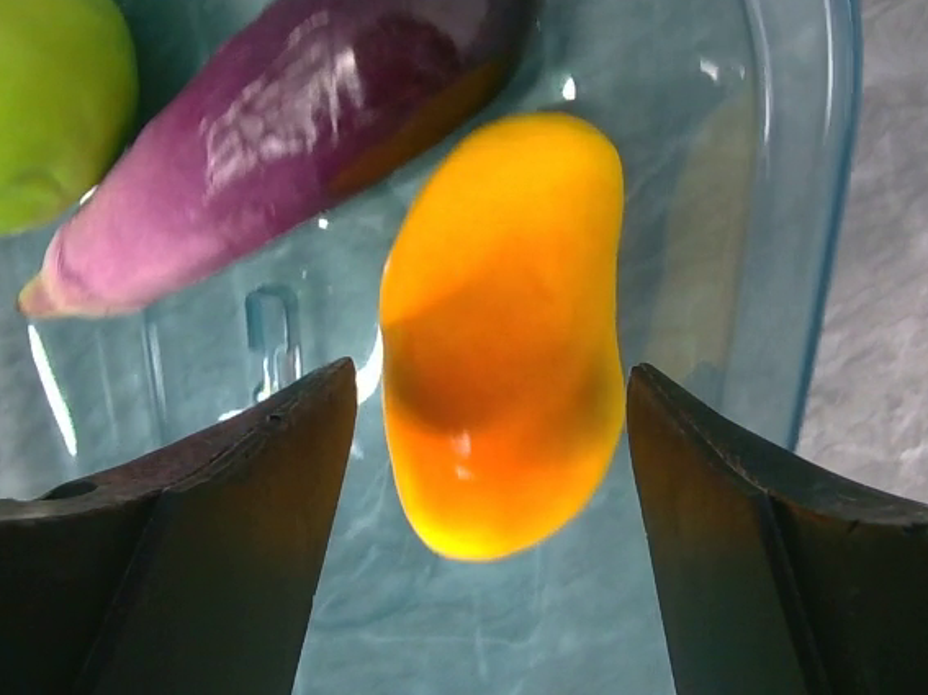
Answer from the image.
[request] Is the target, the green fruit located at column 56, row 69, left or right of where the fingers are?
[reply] left
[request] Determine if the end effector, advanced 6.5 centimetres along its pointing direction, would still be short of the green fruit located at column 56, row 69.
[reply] nope
